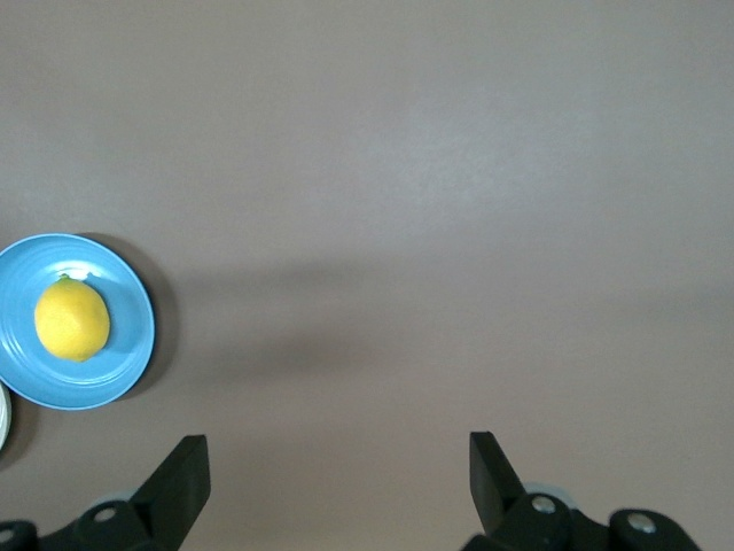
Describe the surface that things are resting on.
It is a plain, smooth, greyish-beige surface with a soft sheen.

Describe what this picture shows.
A yellow lemon sits on a blue plate at the left of a plain greyish surface, with part of a pale round object at the left edge and two black gripper fingers at the bottom.

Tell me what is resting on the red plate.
The plate is blue, not red, and a lemon is resting on it.

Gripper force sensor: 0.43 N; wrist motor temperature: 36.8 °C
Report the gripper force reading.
The gripper force reading is 0.43 N.

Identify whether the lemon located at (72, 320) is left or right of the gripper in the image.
left

